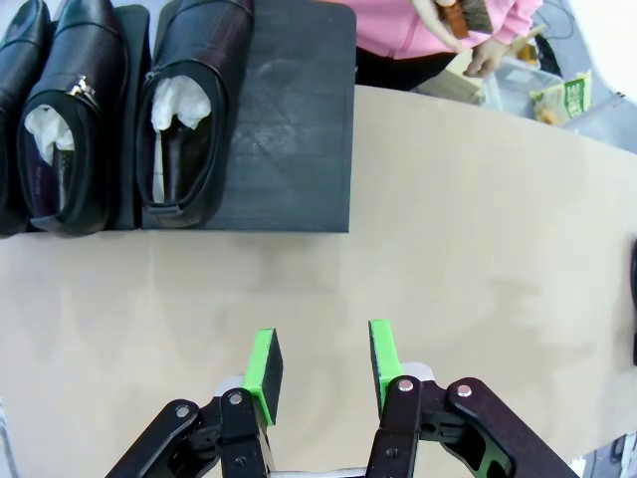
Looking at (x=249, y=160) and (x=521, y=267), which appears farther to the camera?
(x=521, y=267)

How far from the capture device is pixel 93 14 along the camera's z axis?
0.26 m

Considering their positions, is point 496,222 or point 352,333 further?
point 496,222

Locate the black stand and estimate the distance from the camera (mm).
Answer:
(299, 129), 347 mm

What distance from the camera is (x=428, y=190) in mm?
455

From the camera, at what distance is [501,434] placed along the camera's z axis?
0.264 ft

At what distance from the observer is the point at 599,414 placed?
1.564 feet

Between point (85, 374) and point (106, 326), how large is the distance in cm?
7.5

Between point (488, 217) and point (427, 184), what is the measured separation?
10.2 centimetres

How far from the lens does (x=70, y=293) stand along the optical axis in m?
0.37

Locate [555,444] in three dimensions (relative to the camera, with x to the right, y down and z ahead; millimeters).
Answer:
(397, 340, 456)

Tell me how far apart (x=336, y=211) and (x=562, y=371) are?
45.4cm

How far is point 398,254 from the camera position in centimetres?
44.0

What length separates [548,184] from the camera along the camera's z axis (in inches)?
19.39

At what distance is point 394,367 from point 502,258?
41.6cm

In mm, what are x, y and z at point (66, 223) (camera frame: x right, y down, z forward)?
(-211, -18, 246)

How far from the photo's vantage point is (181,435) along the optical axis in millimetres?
88
